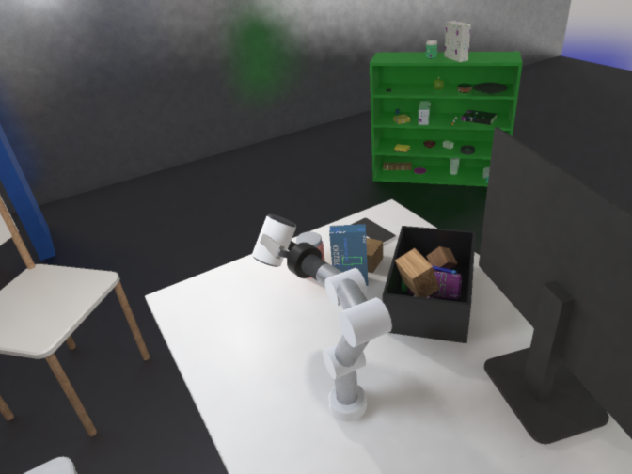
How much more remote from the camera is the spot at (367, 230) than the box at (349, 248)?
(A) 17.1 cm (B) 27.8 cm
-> B
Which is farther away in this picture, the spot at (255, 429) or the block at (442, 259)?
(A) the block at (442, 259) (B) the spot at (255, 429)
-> A
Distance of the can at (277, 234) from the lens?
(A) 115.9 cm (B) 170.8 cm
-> A
